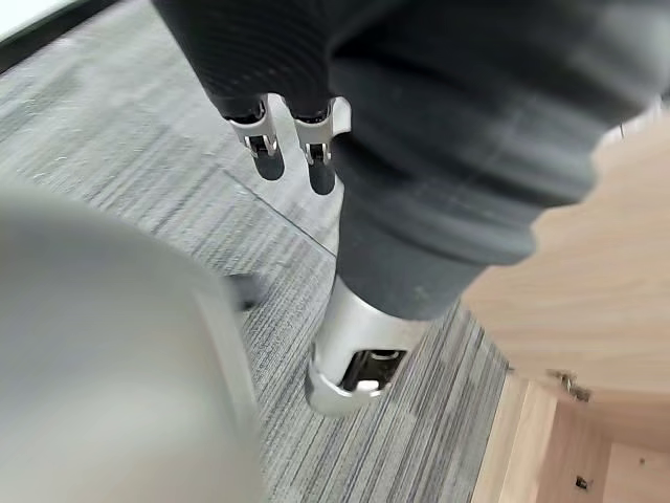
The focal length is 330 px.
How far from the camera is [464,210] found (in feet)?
0.203

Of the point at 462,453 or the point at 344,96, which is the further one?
the point at 462,453

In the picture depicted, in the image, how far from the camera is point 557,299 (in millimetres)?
572

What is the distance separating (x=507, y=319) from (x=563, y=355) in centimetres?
11.7

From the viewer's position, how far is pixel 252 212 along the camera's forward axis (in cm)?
64.5

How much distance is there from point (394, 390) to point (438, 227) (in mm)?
696

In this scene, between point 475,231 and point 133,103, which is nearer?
point 475,231

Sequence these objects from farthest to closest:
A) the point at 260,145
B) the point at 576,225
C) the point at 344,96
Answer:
the point at 576,225, the point at 260,145, the point at 344,96

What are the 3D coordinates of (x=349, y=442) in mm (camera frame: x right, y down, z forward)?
(14, 336, 632)

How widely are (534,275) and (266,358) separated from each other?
498 millimetres

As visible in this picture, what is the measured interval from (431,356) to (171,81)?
0.788 meters

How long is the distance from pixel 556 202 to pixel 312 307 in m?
0.611

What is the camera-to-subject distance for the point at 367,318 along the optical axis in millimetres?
90

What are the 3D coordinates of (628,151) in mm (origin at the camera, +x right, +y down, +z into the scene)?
(338, -138, 388)

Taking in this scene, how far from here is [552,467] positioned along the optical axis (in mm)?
768

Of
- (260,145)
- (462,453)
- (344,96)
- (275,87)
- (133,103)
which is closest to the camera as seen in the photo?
(344,96)

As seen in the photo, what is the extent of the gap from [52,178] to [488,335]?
87.4cm

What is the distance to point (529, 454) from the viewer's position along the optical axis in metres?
0.746

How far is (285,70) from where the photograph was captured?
3.29 inches

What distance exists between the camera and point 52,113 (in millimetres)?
530

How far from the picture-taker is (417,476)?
0.682 meters

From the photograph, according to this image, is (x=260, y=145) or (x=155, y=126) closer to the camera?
(x=260, y=145)

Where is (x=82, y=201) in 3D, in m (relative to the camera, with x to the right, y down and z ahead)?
(-0.412, -0.105, 0.524)
